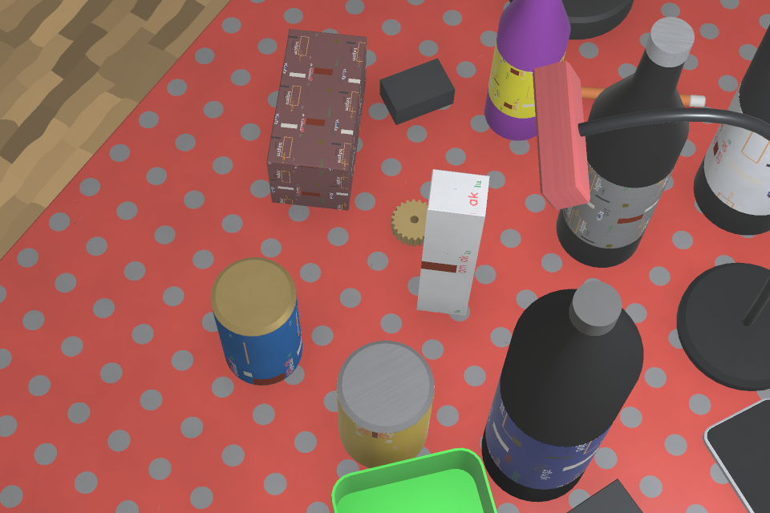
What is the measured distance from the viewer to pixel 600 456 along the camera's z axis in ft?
3.499

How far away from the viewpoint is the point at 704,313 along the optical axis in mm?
1103

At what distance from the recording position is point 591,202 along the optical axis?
3.433ft

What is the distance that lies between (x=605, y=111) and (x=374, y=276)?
271 mm

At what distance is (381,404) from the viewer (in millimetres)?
967

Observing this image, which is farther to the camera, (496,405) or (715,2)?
(715,2)

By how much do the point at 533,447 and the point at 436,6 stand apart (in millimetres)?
506

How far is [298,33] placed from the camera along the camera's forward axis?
3.761 feet

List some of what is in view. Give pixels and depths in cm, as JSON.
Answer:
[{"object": "gear", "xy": [407, 220], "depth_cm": 113.9}, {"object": "can", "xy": [257, 320], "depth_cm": 98.1}]

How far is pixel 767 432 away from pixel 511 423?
27.1cm

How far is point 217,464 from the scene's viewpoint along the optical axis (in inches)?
41.64

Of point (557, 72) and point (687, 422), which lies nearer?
point (557, 72)

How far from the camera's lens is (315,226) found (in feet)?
3.776

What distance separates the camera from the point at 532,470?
3.187 feet

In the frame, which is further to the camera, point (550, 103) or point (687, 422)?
point (687, 422)

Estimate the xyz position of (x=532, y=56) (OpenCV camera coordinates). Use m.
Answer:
(0.122, -0.165, 1.067)

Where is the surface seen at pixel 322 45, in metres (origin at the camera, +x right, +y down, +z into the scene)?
(-0.056, -0.187, 1.142)

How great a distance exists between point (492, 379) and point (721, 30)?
0.428m
